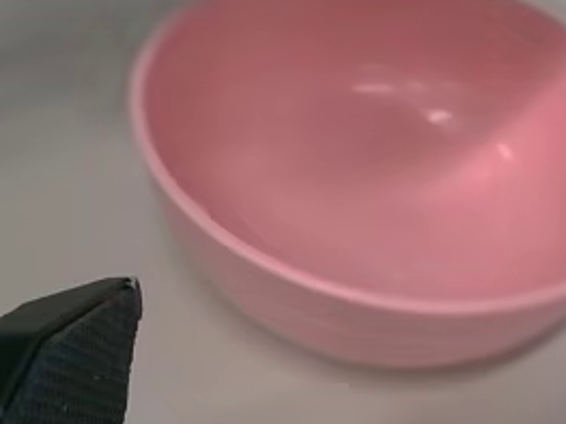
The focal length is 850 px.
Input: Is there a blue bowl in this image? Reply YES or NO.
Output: NO
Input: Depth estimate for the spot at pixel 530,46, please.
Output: 24.9 centimeters
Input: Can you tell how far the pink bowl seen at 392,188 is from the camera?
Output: 25.6 centimeters
